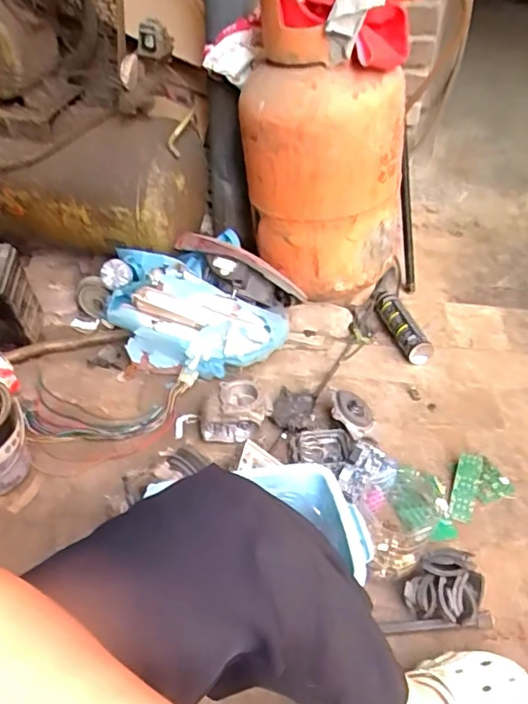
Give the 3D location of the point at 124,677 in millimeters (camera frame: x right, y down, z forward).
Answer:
(-81, 190, 302)

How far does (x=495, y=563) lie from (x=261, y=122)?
0.883 m

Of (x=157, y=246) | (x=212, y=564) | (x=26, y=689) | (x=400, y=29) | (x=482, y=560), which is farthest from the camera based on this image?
(x=157, y=246)

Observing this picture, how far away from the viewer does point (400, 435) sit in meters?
1.035

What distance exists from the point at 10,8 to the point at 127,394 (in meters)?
0.752

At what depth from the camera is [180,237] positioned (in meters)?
1.235

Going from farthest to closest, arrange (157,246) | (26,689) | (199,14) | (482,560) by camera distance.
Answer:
1. (199,14)
2. (157,246)
3. (482,560)
4. (26,689)

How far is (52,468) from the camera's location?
0.956 meters

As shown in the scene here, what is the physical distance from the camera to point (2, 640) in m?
0.286

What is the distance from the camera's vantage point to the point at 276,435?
1.028 m

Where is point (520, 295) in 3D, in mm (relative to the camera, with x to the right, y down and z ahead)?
(569, -120, 1320)

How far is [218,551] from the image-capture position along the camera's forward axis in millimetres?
362

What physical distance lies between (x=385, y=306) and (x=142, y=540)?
993 mm

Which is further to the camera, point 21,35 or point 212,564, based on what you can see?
point 21,35

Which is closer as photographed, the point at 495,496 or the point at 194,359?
the point at 495,496

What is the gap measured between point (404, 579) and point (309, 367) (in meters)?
0.503

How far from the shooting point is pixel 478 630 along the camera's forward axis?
0.744 m

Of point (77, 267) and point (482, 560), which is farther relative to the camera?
point (77, 267)

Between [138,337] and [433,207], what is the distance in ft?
2.950

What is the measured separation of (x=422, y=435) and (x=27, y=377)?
2.651 feet

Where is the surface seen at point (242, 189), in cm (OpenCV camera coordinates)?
(-5.7, -39.3, 142.0)

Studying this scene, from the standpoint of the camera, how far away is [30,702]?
276mm

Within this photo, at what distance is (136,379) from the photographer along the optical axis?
3.752 feet
